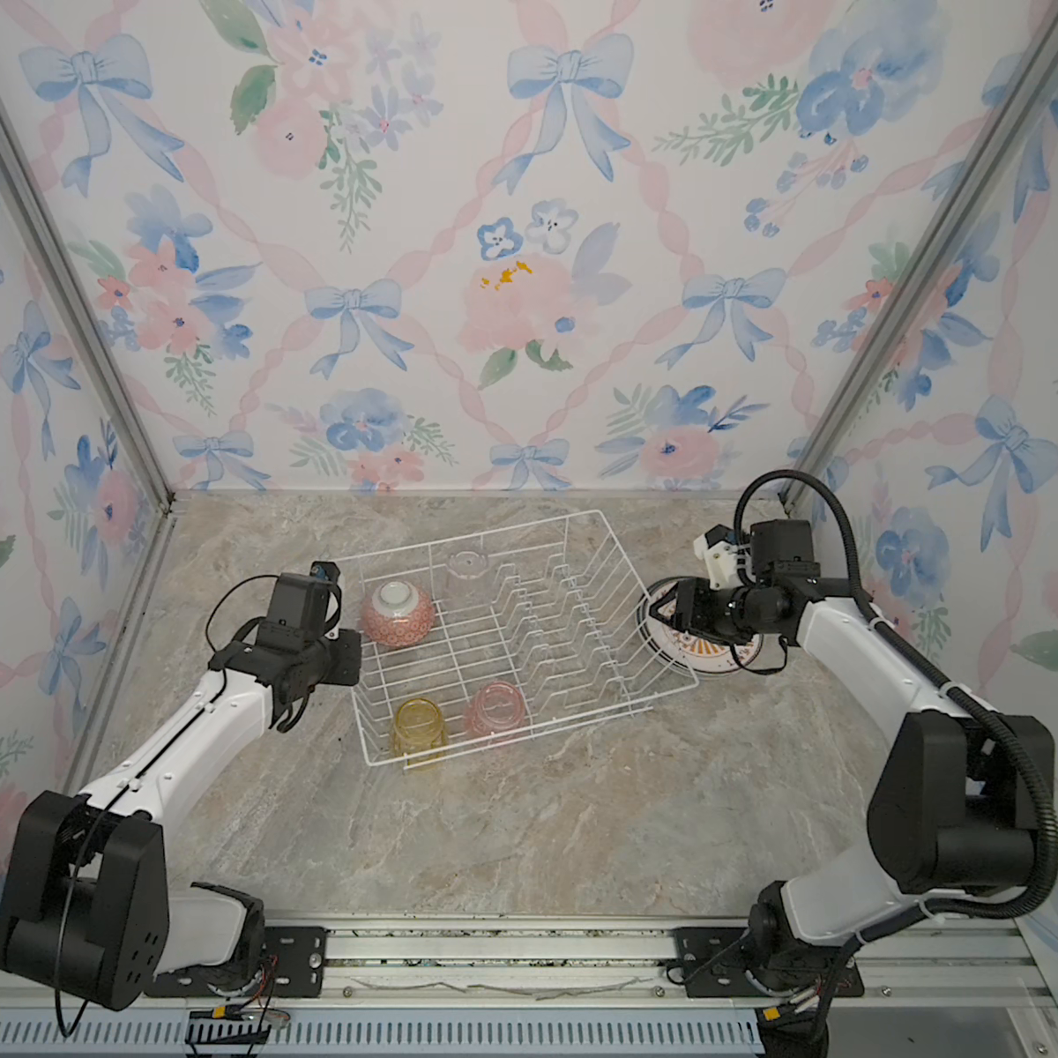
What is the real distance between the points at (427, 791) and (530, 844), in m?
0.15
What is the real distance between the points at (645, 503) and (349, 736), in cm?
68.8
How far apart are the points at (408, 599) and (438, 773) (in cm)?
25.3
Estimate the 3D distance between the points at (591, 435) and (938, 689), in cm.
74.7
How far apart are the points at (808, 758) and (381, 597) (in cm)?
64.5
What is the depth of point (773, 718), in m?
0.95
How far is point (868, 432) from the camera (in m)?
1.07
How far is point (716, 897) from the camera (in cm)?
80.5
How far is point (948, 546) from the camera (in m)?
0.89
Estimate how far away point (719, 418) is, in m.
1.14
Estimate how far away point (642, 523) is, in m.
1.19
